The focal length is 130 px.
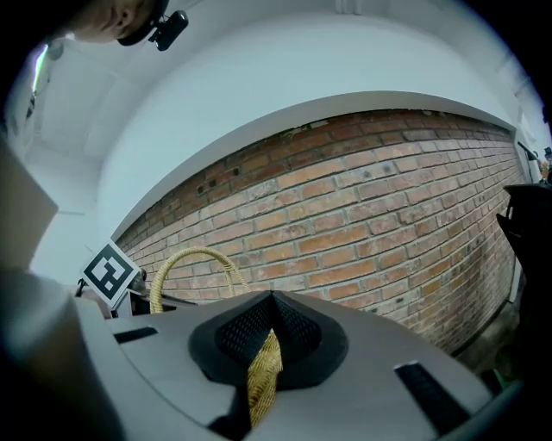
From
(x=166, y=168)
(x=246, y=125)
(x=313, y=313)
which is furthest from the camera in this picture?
(x=166, y=168)

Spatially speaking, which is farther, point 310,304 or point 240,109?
point 240,109

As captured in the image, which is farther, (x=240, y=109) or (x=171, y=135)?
(x=171, y=135)

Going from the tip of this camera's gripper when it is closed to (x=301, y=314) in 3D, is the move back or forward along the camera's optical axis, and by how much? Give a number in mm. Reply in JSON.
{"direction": "back", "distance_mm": 39}

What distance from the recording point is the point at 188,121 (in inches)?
15.68

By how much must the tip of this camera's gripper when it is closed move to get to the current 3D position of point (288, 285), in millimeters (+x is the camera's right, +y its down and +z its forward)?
(54, 152, 319)

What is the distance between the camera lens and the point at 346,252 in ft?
1.253

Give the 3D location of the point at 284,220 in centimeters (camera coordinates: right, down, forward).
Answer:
(3.1, -1.7, 43.8)

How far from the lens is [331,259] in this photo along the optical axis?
39.3 cm

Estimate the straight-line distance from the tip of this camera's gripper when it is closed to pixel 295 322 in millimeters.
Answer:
40

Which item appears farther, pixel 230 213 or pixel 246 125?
pixel 230 213

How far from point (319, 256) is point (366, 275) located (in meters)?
0.174

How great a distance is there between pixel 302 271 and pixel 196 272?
18.59 inches

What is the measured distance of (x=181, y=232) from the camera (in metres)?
0.562

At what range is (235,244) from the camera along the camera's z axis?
0.481m

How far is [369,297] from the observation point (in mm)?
352

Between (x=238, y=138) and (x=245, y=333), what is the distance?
491 millimetres

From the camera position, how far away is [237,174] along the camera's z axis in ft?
1.604

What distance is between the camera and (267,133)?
1.311 feet

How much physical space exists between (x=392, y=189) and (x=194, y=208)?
31.24 inches

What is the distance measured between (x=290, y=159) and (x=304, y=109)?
172 millimetres

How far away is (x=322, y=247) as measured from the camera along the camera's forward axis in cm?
40.3

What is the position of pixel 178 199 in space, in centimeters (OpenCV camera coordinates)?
(-48.9, -13.6, 57.3)

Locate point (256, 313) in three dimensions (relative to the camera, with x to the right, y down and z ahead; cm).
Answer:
(-1.3, 6.2, 8.1)

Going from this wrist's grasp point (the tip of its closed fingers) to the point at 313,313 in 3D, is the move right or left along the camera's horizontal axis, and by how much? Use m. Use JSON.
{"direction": "right", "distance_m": 0.030}

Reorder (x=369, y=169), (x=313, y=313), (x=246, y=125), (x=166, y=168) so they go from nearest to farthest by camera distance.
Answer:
(x=313, y=313) → (x=246, y=125) → (x=369, y=169) → (x=166, y=168)

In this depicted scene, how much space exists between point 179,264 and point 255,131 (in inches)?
26.97
